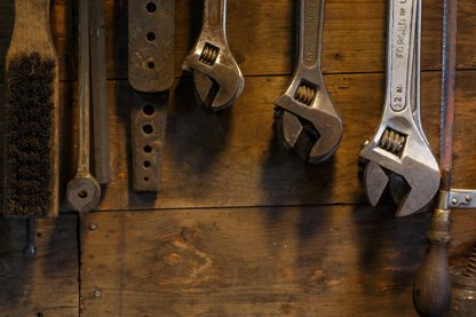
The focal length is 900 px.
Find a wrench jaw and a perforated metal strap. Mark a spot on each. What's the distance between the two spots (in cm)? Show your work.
Wrench jaw: pixel (403, 171), depth ≈ 81.5 cm
Perforated metal strap: pixel (148, 139), depth ≈ 85.1 cm
Gap in the image plane ≈ 23.6 cm
Depth gap = 85.1 - 81.5 = 3.6 cm
Straight-line distance = sqrt(gap in the image plane^2 + depth gap^2) = sqrt(23.6^2 + 3.6^2) = 23.9 cm
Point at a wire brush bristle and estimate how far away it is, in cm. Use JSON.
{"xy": [29, 135], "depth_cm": 81.1}
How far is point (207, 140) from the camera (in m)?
0.867
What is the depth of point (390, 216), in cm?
87.4
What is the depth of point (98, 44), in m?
0.839
